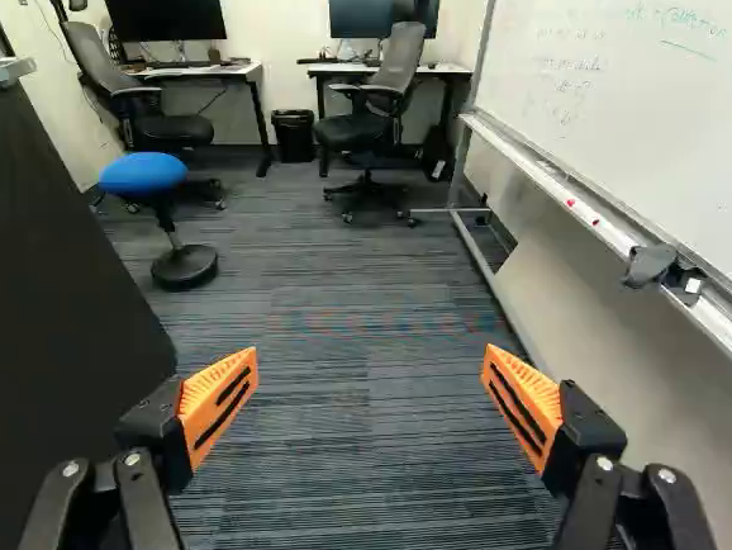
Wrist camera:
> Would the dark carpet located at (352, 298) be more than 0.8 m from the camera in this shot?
Yes.
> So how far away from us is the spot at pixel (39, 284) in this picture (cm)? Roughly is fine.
Roughly 55 cm.
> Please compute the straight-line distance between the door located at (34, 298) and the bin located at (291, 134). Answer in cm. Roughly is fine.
Roughly 258 cm in a straight line.
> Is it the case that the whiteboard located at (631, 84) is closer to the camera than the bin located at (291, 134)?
Yes.
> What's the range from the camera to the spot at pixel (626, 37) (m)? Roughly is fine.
Close to 0.71 m.
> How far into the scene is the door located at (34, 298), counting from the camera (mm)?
527 mm, roughly.
